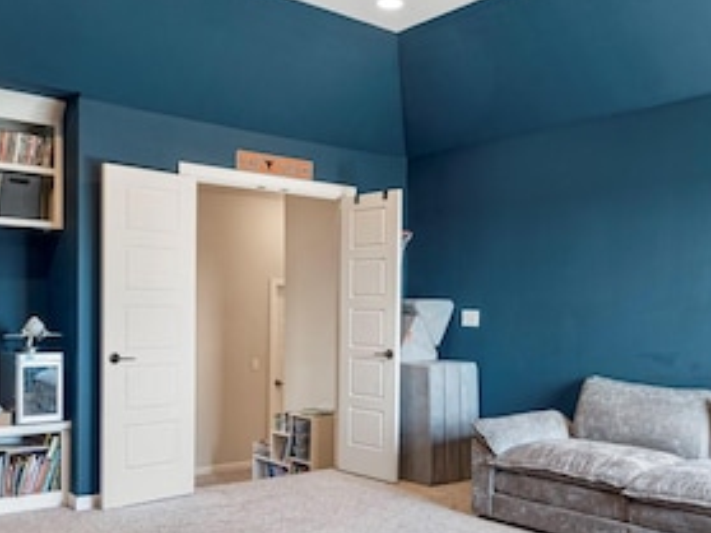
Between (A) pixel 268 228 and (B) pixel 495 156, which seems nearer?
(B) pixel 495 156

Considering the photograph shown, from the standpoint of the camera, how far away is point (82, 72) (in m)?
4.88

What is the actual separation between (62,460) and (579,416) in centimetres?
340

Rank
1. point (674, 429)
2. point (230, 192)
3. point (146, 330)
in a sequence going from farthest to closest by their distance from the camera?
point (230, 192) → point (146, 330) → point (674, 429)

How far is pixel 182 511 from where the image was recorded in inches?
188

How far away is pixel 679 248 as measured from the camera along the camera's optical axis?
475cm

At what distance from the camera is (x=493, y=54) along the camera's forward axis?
5321 mm

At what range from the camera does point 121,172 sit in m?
4.96

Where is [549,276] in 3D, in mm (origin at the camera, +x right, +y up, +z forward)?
(1449, -86, 5500)

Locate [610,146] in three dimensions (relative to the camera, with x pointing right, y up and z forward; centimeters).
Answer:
(179, 83, 521)

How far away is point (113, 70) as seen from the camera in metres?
4.95

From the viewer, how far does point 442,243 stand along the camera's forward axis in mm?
6424

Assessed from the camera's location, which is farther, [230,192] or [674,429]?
[230,192]

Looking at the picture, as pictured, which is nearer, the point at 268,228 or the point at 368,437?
the point at 368,437

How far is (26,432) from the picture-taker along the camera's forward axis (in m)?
4.77

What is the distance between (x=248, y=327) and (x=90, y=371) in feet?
8.22

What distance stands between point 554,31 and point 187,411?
353 cm

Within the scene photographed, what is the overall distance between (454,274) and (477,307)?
400 millimetres

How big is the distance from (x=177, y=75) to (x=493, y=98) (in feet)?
7.38

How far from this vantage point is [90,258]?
4.98 m

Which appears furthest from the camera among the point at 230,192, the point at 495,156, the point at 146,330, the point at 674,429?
the point at 230,192

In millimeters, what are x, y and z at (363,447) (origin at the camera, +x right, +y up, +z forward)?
(69, -1426, 5781)

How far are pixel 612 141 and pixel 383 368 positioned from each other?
232cm
